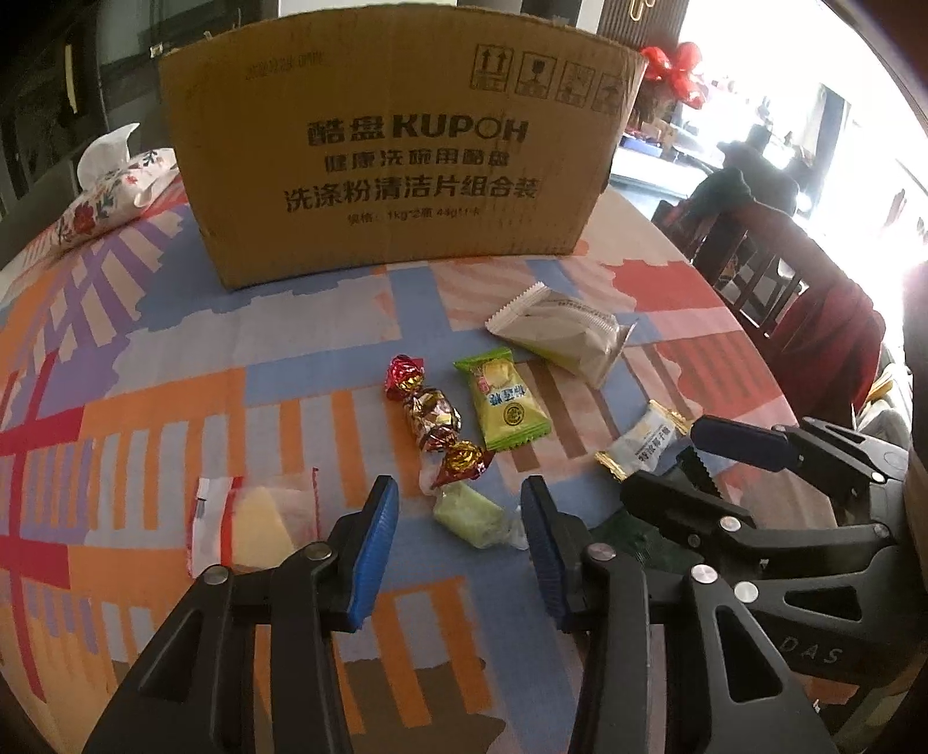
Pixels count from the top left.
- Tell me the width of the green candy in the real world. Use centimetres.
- Approx. 1.7 centimeters
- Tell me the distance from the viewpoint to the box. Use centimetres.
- Approx. 13.5 centimeters
